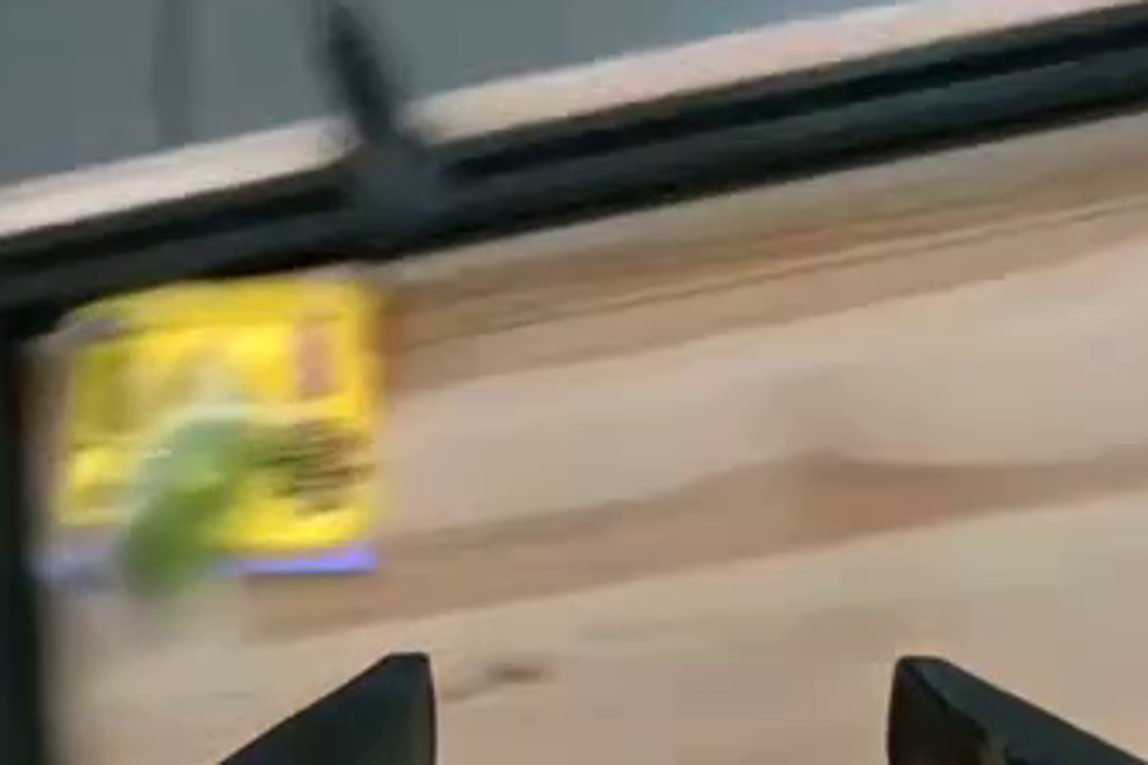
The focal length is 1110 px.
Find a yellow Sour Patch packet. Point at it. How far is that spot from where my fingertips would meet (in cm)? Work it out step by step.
Where the fingertips would meet: pixel (676, 715), depth ~ 11.0 cm
Yellow Sour Patch packet: pixel (230, 363), depth ~ 27.9 cm
Forward = object depth - fingertip depth = 27.9 - 11.0 = 16.9 cm
Right of the fingertips ~ -9.7 cm
Down from the fingertips ~ -5.9 cm
Distance = sqrt(forward**2 + right**2 + down**2) = sqrt(16.9**2 + (-9.7)**2 + (-5.9)**2) = 20.4 cm
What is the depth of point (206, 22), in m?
1.256
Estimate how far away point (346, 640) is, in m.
0.272
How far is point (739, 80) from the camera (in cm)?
27.9
